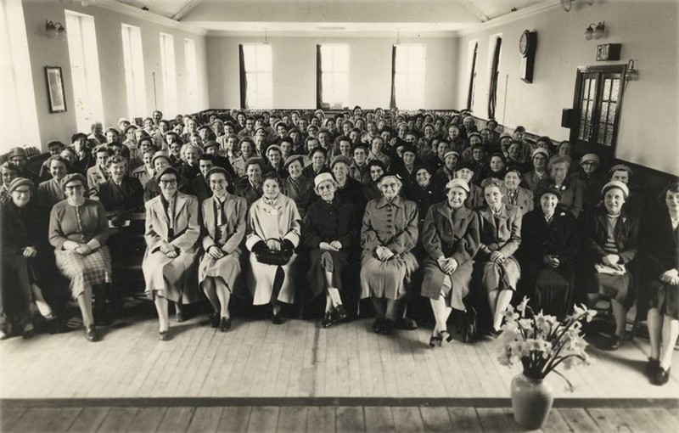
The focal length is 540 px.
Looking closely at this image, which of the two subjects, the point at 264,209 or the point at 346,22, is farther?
the point at 346,22

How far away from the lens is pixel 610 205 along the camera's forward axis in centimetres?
436

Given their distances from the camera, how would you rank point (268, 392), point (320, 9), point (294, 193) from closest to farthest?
point (268, 392)
point (294, 193)
point (320, 9)

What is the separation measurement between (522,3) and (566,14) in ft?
6.16

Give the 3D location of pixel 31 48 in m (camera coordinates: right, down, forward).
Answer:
(-4.13, -2.25, 7.29)

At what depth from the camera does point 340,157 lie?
5.64 meters

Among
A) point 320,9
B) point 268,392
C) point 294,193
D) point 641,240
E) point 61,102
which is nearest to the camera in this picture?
point 268,392

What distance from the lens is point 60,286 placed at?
444 centimetres

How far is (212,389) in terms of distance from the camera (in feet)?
11.8

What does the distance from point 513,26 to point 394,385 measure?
10.1m

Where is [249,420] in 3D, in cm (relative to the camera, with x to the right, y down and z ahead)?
(-54, 123, 326)

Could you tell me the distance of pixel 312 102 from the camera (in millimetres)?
17828

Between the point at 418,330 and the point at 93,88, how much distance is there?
7764mm

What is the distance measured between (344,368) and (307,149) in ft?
15.1

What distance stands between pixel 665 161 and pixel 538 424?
414 centimetres

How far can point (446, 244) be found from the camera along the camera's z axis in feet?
14.8

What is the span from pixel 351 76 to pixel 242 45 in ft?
12.0

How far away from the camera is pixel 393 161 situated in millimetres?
7203

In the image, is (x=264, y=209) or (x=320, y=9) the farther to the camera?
(x=320, y=9)

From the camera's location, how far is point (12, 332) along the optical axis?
434 cm

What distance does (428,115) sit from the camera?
11.9m

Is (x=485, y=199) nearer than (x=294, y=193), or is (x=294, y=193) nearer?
(x=485, y=199)

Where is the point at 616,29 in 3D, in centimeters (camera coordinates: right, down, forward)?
(367, -248, 719)
